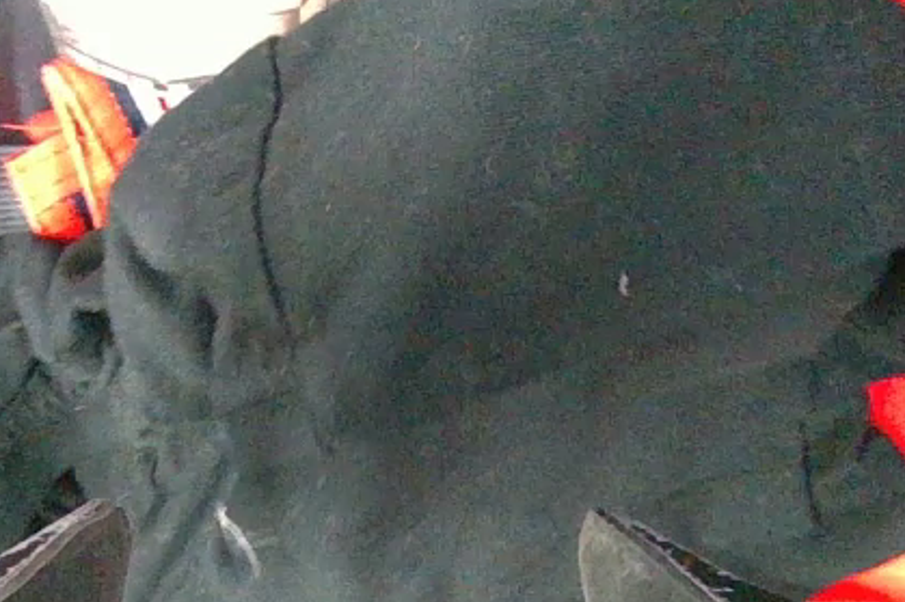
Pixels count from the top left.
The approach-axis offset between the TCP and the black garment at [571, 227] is 0.7 inches.
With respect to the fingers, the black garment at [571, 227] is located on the right.
